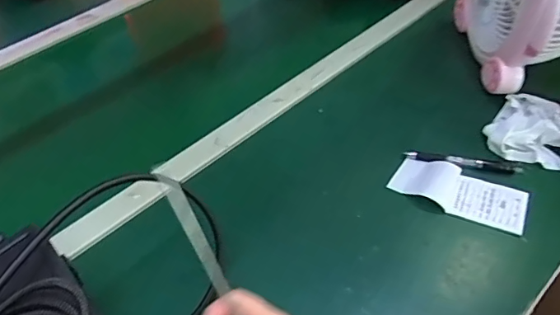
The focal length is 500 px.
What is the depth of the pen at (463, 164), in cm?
64.1
